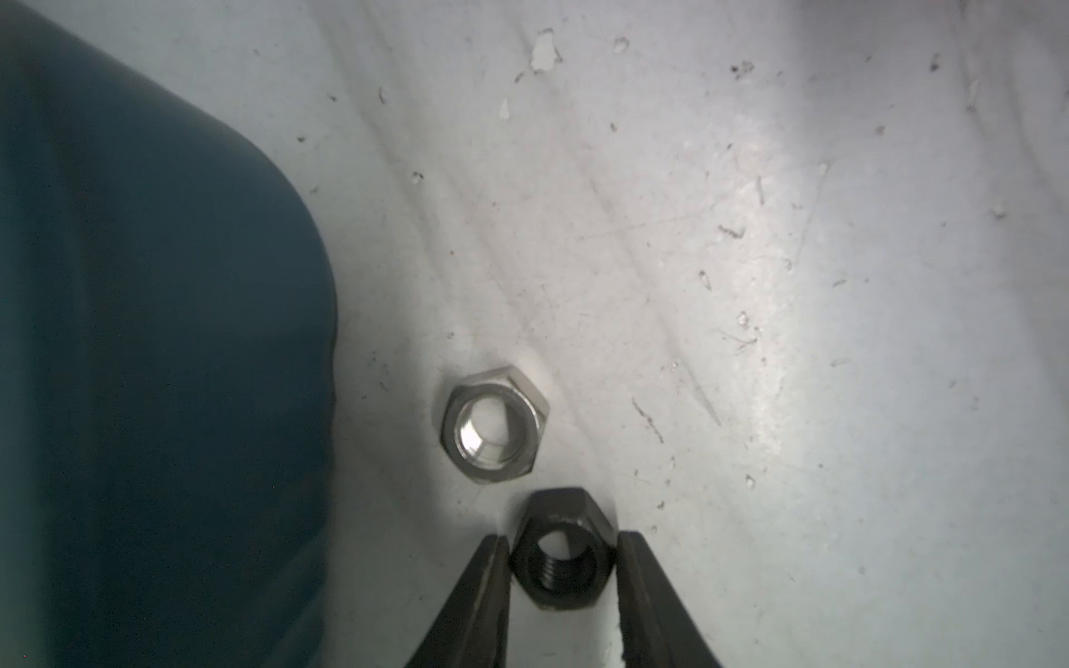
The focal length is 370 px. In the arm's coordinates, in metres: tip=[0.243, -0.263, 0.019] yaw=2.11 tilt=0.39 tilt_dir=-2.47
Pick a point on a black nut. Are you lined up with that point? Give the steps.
Black nut: at (560, 559)
Going straight down, the gripper lands at: (548, 545)
Offset right in the picture ≈ 0.003 m
Offset up in the picture ≈ -0.004 m
Picture right, in the arm's axes = (cos(yaw), sin(yaw)) = (cos(2.11), sin(2.11)) = (-0.513, 0.858)
Picture up, in the arm's axes = (-sin(yaw), cos(yaw)) = (-0.858, -0.513)
Move = offset right × picture right + offset up × picture up = 0.003 × (-0.513, 0.858) + (-0.004) × (-0.858, -0.513) = (0.002, 0.005) m
Goal = tip + move = (0.243, -0.263) + (0.002, 0.005) = (0.245, -0.258) m
Distance to move = √(0.002² + 0.005²) = 0.005 m
Lined up (within 0.02 m)? 0.005 < 0.02, so yes
